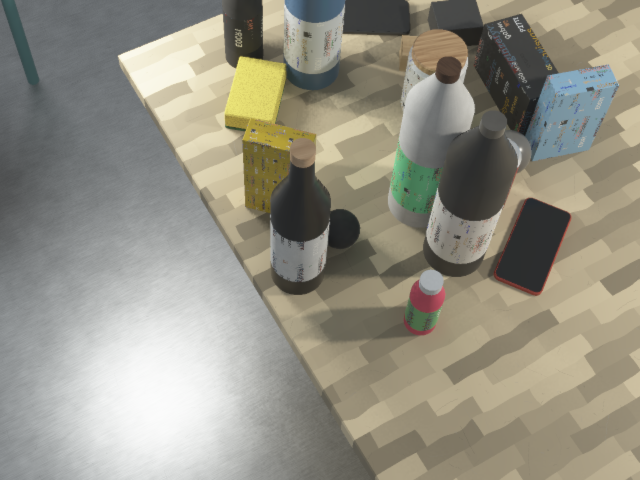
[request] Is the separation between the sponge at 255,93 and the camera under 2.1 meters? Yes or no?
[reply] yes
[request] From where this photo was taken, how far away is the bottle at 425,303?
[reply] 1.32 meters
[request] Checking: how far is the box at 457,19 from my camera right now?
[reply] 1.62 meters
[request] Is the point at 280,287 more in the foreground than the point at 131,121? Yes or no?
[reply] yes
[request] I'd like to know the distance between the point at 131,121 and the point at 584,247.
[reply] 1.30 meters
